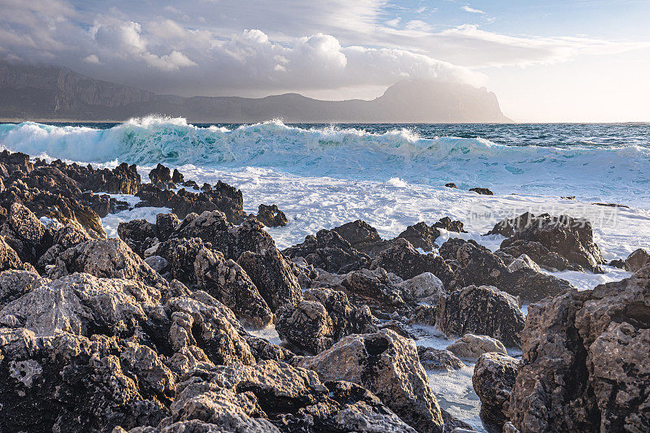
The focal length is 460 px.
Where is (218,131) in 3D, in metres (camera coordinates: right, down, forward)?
(-8.36, -6.68, 36.09)

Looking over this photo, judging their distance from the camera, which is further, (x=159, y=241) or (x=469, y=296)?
(x=159, y=241)

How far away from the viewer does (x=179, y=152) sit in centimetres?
3334

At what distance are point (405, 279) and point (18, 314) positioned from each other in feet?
16.8

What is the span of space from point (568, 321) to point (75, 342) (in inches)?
91.0

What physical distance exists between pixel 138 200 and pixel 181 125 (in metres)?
24.4

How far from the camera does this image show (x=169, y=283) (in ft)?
14.5

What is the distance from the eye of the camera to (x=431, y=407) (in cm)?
238

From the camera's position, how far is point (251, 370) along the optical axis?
1971mm

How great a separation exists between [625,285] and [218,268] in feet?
11.2

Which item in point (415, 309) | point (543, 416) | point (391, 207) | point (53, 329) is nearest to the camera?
point (543, 416)

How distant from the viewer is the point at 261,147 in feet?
110

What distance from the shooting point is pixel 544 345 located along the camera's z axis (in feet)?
7.21

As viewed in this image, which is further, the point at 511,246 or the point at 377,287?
the point at 511,246

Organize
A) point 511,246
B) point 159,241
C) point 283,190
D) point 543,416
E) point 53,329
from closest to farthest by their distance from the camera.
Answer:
point 543,416, point 53,329, point 159,241, point 511,246, point 283,190

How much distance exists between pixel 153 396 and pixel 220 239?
4310mm

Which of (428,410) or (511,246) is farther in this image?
(511,246)

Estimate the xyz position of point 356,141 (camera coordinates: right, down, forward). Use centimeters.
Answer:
(222, -531, 3278)

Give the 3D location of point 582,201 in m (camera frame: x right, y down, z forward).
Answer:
(9.32, -0.56, 16.72)

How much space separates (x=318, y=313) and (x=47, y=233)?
3.61 m

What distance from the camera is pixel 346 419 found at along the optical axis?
1830 millimetres

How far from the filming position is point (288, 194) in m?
16.1

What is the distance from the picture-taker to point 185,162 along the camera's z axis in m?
31.8
